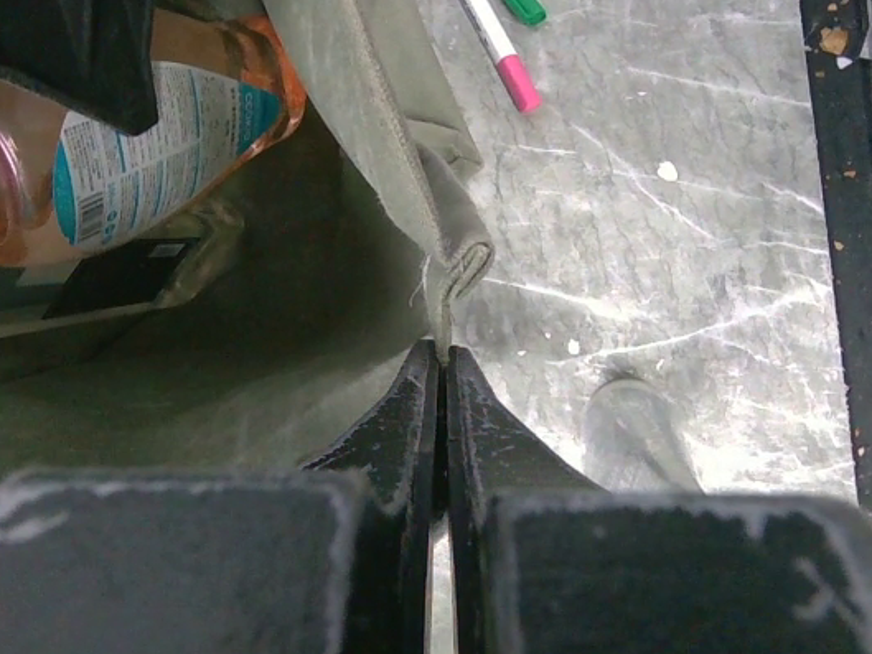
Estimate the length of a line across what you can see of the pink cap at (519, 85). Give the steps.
Real size ≈ 3.1 cm
Edge pixels: (506, 58), (532, 110)
Apparent size = √((532 - 506)² + (110 - 58)²) = 58 px
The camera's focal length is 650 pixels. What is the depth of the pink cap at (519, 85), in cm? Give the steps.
Distance = focal length × real size / apparent size = 650 × 3.1 / 58 = 34.7 cm
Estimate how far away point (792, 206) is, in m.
0.327
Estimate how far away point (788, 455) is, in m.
0.335
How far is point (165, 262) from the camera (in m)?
0.345
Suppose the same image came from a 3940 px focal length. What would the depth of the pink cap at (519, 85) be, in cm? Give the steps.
Distance = focal length × real size / apparent size = 3940 × 3.1 / 58 = 210.6 cm
